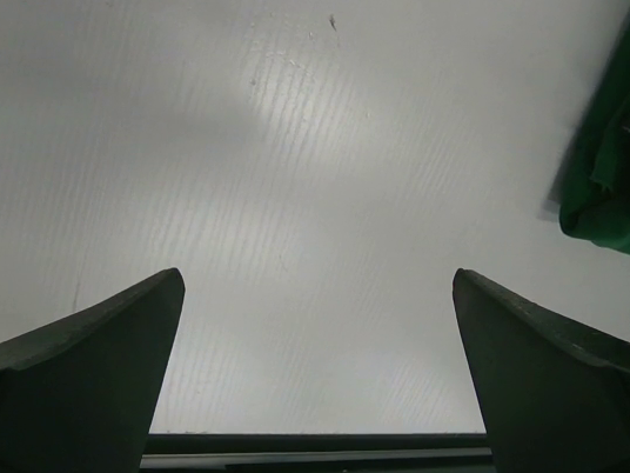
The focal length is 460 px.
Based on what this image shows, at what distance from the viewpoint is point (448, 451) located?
0.422 meters

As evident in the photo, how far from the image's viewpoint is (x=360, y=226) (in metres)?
0.286

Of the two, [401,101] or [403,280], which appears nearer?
[401,101]

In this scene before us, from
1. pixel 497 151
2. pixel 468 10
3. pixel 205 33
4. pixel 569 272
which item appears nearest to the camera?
pixel 205 33

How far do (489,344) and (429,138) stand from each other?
0.181m

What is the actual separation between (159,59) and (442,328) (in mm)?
265

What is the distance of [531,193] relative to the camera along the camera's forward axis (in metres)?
0.323

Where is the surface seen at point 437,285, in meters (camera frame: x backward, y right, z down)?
(-0.329, 0.088, 0.035)

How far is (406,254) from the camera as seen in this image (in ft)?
1.006

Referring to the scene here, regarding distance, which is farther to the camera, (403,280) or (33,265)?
(403,280)

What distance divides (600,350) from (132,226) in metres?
0.216

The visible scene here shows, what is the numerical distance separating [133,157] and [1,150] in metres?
0.055

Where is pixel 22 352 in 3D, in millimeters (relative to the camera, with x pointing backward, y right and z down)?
(-83, -52, 21)

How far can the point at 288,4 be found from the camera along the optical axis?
21.9cm

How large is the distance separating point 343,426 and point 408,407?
56mm

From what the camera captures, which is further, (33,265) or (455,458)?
(455,458)

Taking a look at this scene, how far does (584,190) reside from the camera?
319 mm

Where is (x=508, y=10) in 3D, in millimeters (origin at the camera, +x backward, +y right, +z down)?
(-258, 111, -130)

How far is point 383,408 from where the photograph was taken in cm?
36.4

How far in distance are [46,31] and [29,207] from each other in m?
0.080

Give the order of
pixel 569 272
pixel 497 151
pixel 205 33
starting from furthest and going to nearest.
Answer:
pixel 569 272, pixel 497 151, pixel 205 33

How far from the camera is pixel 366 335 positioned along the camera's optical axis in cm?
32.5

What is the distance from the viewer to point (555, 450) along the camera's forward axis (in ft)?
0.282
